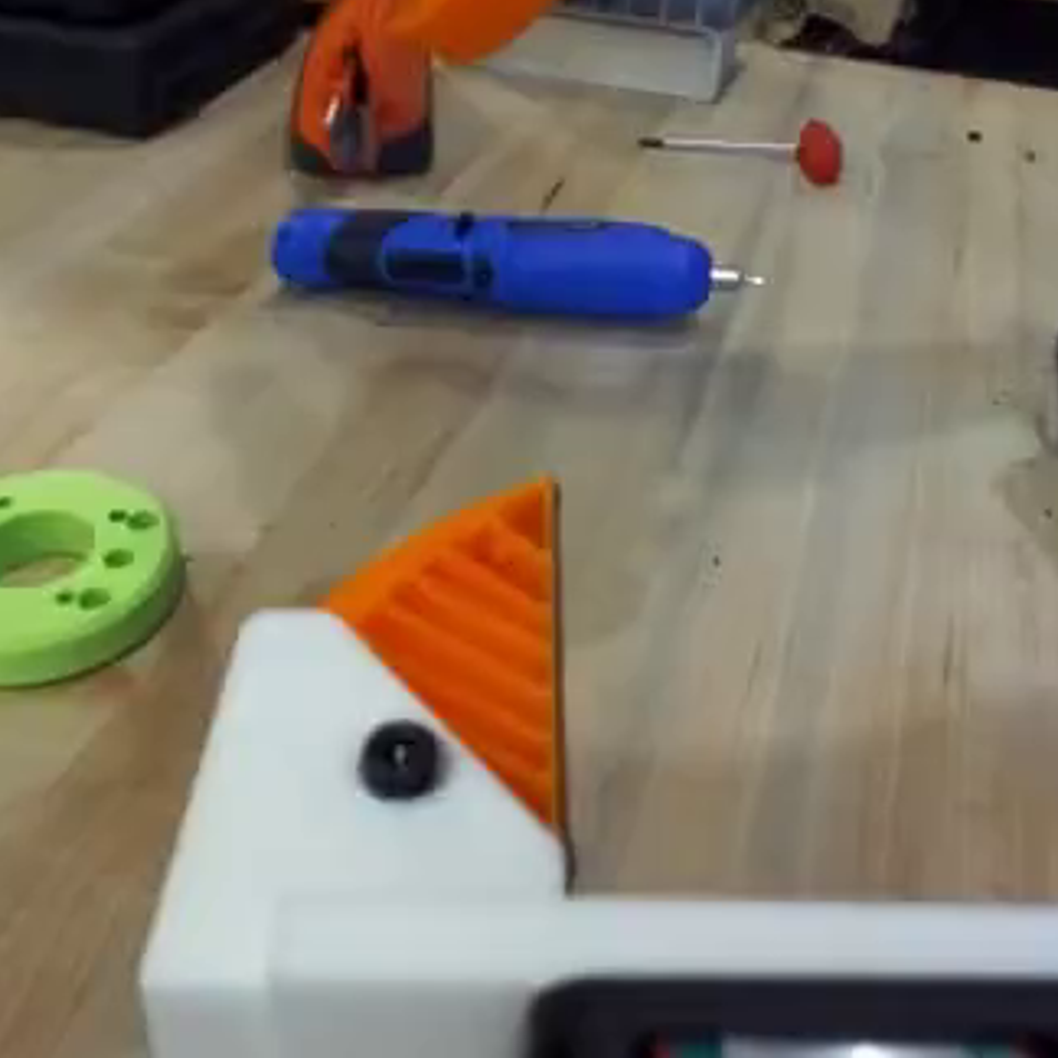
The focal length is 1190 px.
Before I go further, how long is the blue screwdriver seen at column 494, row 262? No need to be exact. 0.20 metres, roughly.
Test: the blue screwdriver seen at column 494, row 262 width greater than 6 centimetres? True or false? false
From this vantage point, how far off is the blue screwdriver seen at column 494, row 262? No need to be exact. I'd estimate 0.54 metres.
